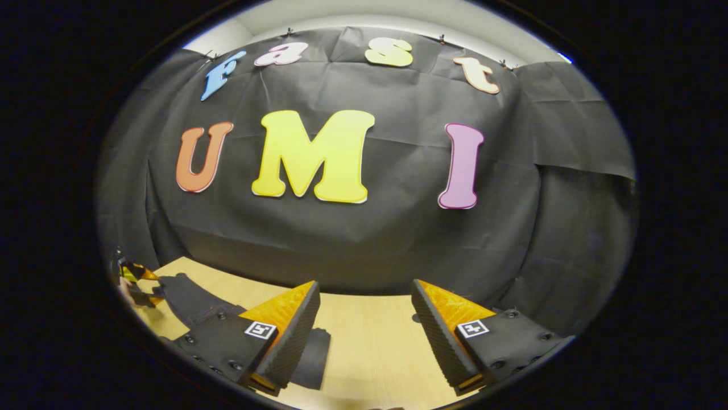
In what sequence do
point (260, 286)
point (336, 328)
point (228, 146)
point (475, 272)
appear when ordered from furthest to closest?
1. point (475, 272)
2. point (260, 286)
3. point (228, 146)
4. point (336, 328)

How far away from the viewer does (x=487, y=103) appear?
1.670ft

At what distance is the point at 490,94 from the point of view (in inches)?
19.89

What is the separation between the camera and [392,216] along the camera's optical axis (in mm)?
542

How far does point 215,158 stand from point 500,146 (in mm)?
1091

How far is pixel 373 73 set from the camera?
0.50 m

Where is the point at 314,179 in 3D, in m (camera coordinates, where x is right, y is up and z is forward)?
(-0.150, 0.104, 0.519)

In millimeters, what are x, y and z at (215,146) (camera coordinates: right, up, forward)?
(-549, 265, 463)

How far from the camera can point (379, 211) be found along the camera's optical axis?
1.768ft

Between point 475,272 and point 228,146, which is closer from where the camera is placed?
point 228,146

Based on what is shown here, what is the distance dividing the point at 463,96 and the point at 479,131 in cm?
19.0

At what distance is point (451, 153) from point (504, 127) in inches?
14.05

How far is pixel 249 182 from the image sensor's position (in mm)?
506

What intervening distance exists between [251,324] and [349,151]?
1.711 feet

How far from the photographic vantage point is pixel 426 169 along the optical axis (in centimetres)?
52.7

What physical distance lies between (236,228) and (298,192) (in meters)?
0.27

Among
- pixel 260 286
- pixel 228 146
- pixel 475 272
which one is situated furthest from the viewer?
pixel 475 272

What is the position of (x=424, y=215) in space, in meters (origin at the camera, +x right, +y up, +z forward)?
(0.186, -0.019, 0.554)

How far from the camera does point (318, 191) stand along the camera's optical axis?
1.713 ft

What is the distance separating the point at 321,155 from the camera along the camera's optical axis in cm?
50.9

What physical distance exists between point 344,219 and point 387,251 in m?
0.18

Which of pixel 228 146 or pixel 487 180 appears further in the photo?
pixel 487 180

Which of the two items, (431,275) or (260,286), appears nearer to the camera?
(260,286)
